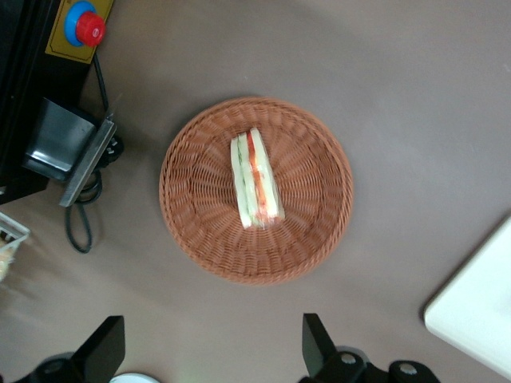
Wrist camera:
1. Please provide the camera-relative position of the sandwich as an (x, y, z) triple in inches, using the convention x right, y down, z forward.
-0.1, -0.9, 16.5
